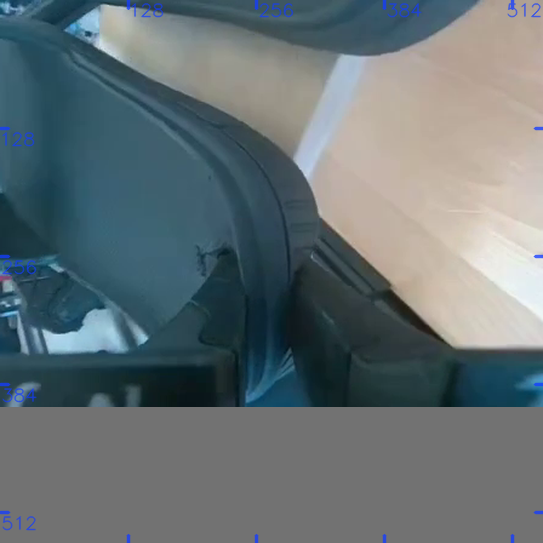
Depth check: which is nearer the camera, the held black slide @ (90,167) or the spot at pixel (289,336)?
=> the spot at pixel (289,336)
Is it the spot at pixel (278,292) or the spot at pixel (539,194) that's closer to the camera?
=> the spot at pixel (278,292)
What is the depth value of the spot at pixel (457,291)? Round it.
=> 9 inches
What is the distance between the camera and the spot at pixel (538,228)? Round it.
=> 8 inches
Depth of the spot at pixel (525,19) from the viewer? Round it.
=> 8 inches
